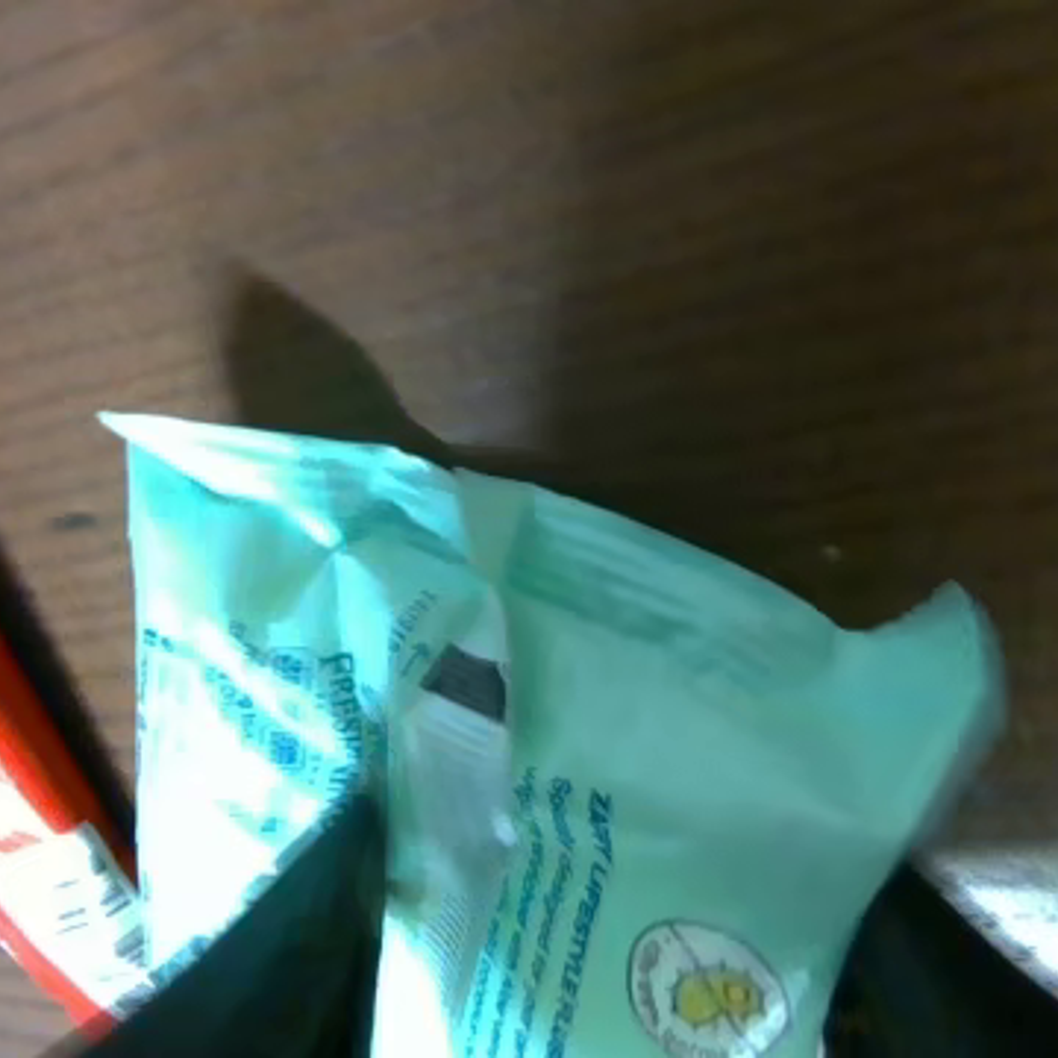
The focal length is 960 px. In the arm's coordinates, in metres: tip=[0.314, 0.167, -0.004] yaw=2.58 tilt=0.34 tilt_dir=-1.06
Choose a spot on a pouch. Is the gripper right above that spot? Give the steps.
Pouch: pixel (612, 768)
Where the gripper would land: (571, 874)
Offset right in the picture: about 0.007 m
Offset up in the picture: about 0.017 m
Picture right, in the arm's axes = (cos(yaw), sin(yaw)) = (cos(2.58), sin(2.58)) = (-0.846, 0.533)
Picture up, in the arm's axes = (-sin(yaw), cos(yaw)) = (-0.533, -0.846)
Move = offset right * picture right + offset up * picture up = 0.007 * (-0.846, 0.533) + 0.017 * (-0.533, -0.846) = (-0.015, -0.011) m
New position = tip + move = (0.314, 0.167) + (-0.015, -0.011) = (0.299, 0.156) m
Length of the move = sqrt((-0.015)^2 + (-0.011)^2) = 0.019 m
Lined up (within 0.02 m)? 0.019 < 0.02, so yes
